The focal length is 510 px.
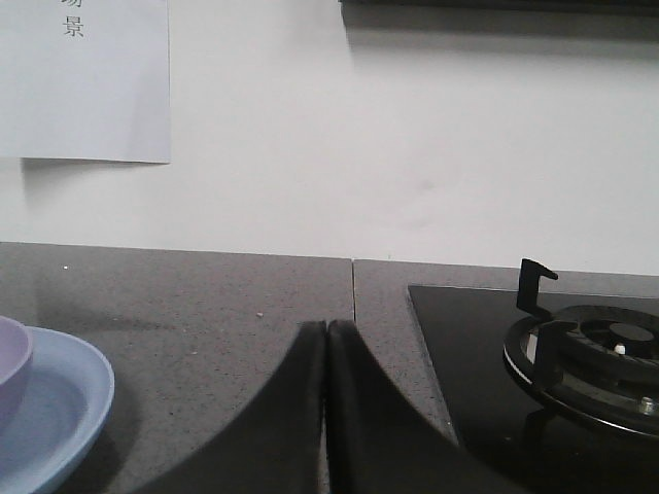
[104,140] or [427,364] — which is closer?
[427,364]

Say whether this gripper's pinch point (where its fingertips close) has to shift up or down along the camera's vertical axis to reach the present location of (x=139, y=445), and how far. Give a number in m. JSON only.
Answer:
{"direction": "down", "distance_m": 0.093}

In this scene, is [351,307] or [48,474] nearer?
[48,474]

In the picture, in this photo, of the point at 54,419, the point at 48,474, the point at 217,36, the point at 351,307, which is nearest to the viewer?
the point at 48,474

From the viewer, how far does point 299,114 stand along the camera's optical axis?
617 mm

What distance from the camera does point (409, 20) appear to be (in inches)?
22.76

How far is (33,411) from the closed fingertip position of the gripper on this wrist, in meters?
0.256

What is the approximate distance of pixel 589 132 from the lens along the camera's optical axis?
60.5 cm

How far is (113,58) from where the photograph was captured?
59.7 centimetres

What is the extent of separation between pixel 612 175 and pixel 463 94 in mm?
205

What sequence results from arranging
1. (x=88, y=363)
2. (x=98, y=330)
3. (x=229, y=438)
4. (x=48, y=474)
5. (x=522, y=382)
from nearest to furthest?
(x=229, y=438) → (x=48, y=474) → (x=88, y=363) → (x=522, y=382) → (x=98, y=330)

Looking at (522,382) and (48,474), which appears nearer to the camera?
(48,474)

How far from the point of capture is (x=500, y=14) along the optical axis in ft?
1.874

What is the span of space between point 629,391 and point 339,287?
0.949 ft

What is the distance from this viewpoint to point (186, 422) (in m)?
0.316

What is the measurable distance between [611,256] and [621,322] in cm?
28.1

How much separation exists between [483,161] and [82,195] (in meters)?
0.507

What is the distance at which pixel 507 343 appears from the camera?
0.420 meters

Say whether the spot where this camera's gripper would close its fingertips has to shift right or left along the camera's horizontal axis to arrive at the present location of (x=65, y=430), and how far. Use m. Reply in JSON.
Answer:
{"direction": "left", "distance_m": 0.147}

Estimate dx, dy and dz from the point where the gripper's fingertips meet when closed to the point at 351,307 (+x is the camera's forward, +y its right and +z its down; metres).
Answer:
(0.382, 0.022, 0.046)

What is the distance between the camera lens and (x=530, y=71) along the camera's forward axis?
590 millimetres

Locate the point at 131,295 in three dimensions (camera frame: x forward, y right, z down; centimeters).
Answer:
(51.5, -19.9, 6.7)

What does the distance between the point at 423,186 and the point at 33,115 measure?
1.552ft

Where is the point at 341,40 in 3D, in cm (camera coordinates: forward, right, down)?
(58.9, 1.4, -21.8)

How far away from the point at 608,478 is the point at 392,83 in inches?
17.82

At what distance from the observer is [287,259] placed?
642mm

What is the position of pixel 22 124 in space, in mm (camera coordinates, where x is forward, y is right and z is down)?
(606, -361, -125)
